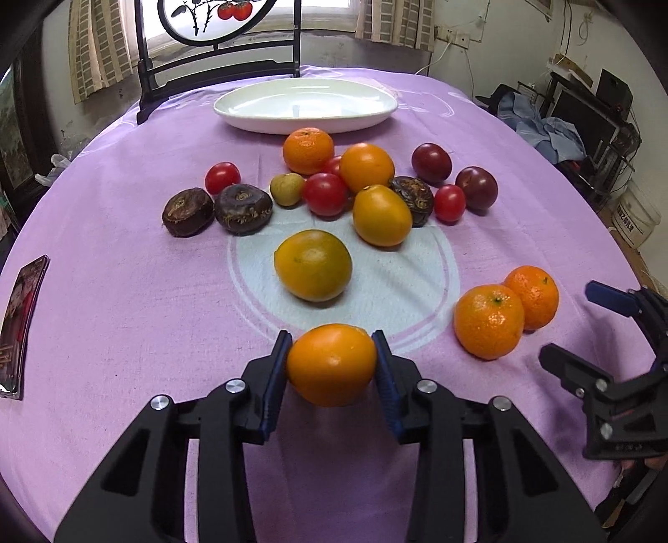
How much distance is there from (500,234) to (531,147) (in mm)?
382

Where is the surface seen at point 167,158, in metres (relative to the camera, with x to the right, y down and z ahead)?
(-0.196, -0.140, 0.241)

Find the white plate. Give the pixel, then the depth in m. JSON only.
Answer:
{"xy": [304, 106], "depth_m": 0.325}

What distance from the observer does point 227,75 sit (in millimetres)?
394

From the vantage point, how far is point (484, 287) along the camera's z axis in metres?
0.124

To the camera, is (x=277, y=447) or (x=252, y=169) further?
(x=252, y=169)

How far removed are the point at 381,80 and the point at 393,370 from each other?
599mm

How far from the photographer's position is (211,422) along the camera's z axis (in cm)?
5.8

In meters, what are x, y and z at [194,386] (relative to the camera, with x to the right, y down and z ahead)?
(-0.070, 0.057, 0.110)

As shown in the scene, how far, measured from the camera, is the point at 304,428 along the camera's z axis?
10.3cm

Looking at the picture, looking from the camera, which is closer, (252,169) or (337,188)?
(337,188)

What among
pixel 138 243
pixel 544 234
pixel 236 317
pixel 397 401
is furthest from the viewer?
pixel 544 234

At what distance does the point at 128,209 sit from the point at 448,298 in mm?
284

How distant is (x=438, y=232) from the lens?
184mm

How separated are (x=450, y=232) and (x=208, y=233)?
0.607 ft

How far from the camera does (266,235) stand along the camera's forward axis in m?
0.173

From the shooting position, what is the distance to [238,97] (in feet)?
1.029

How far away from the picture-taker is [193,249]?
162 millimetres
